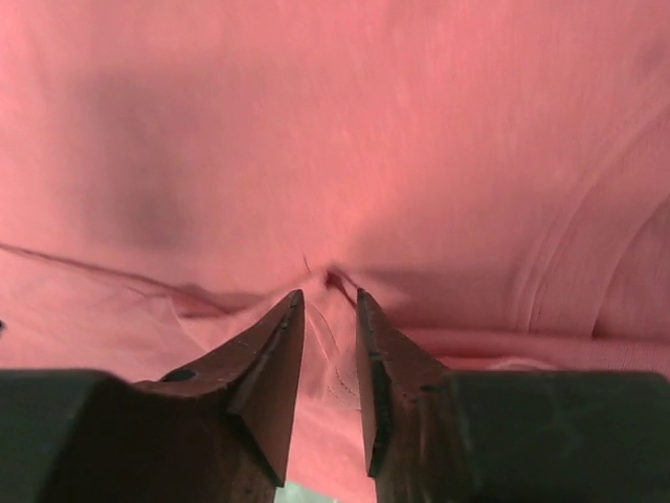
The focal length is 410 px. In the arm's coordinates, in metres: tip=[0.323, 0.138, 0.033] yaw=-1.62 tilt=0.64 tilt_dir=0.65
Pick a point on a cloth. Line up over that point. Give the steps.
Cloth: at (462, 156)
Where the gripper would land: (352, 277)
Error right in the picture ≈ 0.038 m
Error up in the picture ≈ 0.052 m
Picture right, in the arm's axes = (cos(yaw), sin(yaw)) = (cos(-1.62), sin(-1.62)) = (-0.049, -0.999)
Picture up, in the arm's axes = (-sin(yaw), cos(yaw)) = (0.999, -0.049)
Move = error right * picture right + error up * picture up = 0.038 * (-0.049, -0.999) + 0.052 * (0.999, -0.049) = (0.050, -0.041) m
Goal = tip + move = (0.323, 0.138) + (0.050, -0.041) = (0.373, 0.097) m
Length of the move = sqrt(0.050^2 + (-0.041)^2) = 0.065 m
Already lined up (within 0.02 m)? 0.065 >= 0.02, so no
